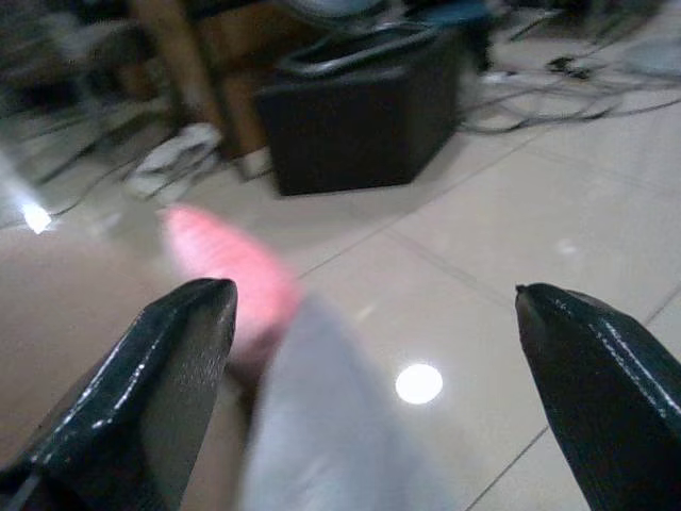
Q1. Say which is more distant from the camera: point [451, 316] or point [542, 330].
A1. Point [451, 316]

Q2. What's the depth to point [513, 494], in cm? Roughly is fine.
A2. Approximately 57 cm

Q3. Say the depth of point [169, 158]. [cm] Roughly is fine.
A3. Approximately 125 cm

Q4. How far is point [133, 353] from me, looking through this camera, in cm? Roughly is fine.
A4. Approximately 7 cm

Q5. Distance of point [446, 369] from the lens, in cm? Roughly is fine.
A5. Approximately 72 cm

